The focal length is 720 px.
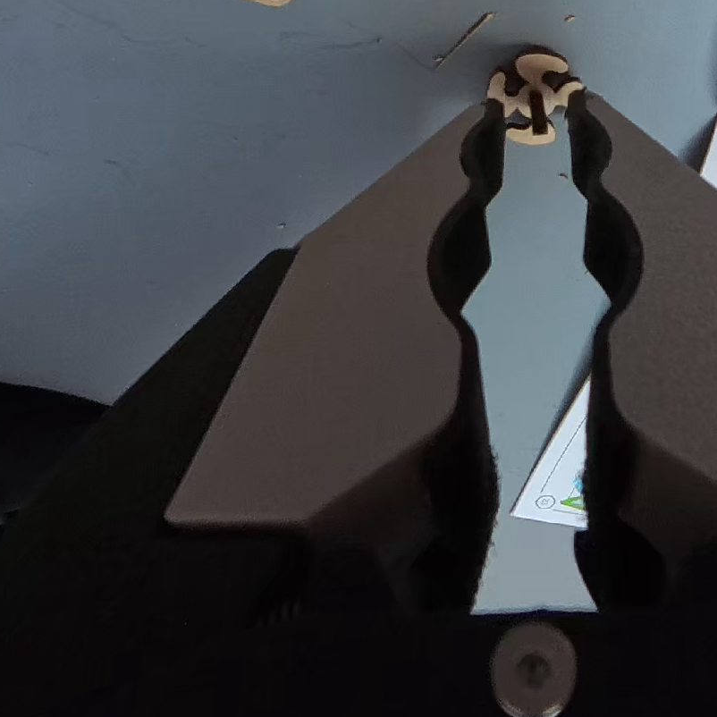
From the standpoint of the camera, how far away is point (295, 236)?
0.186 metres

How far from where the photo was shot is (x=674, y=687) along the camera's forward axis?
0.053 m

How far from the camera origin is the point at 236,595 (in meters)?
0.070

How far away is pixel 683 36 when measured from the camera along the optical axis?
0.135 metres

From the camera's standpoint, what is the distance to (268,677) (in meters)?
0.060

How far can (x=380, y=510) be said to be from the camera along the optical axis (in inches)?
2.92
